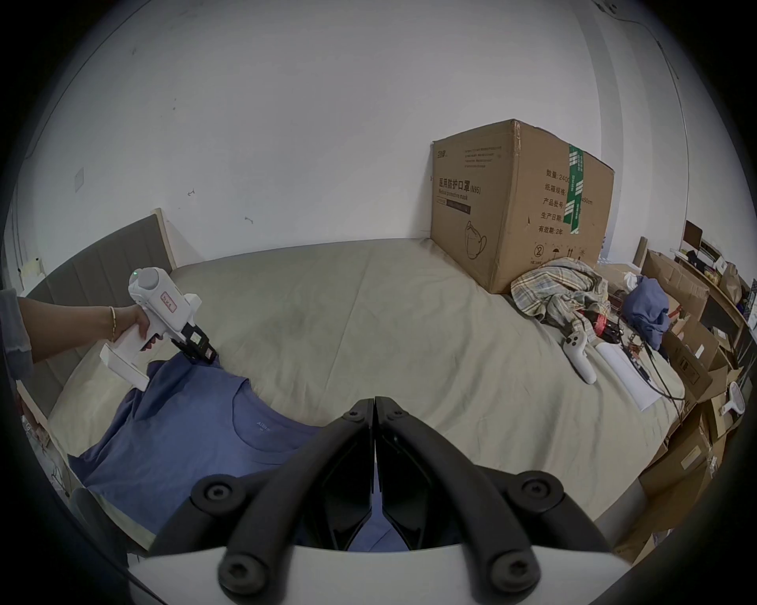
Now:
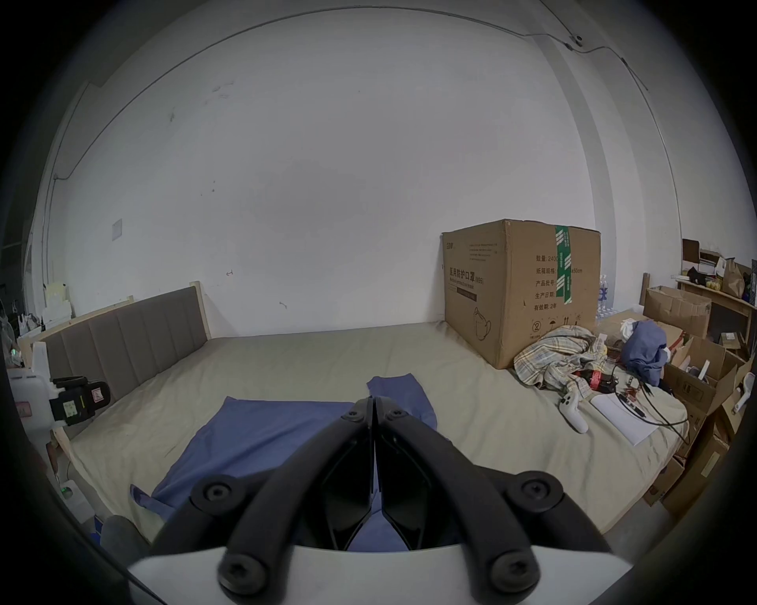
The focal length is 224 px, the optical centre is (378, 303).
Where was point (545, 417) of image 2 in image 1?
[550, 357]
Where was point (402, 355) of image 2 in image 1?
[380, 269]
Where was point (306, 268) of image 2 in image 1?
[274, 176]
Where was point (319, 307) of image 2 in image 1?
[289, 220]
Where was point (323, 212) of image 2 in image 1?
[295, 114]
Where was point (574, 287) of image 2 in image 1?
[583, 218]
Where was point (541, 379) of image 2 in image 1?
[543, 311]
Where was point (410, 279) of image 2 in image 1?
[393, 189]
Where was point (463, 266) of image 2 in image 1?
[457, 176]
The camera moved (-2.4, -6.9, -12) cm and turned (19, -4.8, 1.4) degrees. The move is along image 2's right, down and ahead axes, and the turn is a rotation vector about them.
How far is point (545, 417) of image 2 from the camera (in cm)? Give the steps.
In image 1: (550, 357)
Lens distortion: too large to triangulate
Estimated depth ≈ 40.6 cm
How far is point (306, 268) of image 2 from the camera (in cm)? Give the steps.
In image 1: (274, 176)
Lens distortion: too large to triangulate
Estimated depth ≈ 116.7 cm
